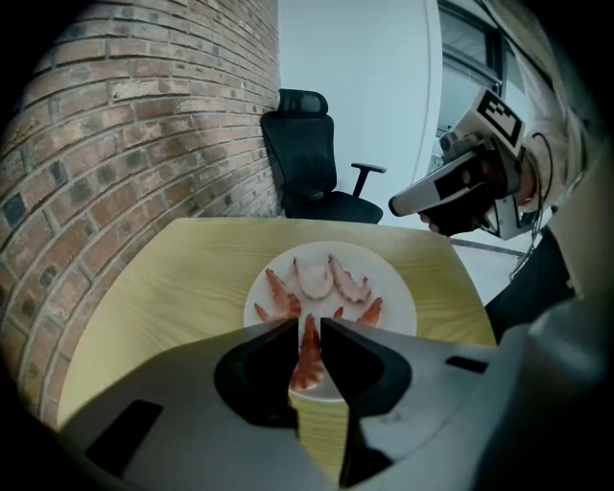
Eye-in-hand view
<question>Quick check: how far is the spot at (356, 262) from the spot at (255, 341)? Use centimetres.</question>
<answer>12.6 centimetres</answer>
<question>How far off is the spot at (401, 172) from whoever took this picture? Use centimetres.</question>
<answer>103.4 centimetres</answer>
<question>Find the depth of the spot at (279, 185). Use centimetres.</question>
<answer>99.8 centimetres</answer>
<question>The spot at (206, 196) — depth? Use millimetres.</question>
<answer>411 millimetres</answer>
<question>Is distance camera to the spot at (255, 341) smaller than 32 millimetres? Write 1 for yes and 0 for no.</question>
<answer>0</answer>
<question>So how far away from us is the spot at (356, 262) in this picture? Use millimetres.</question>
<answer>155 millimetres</answer>
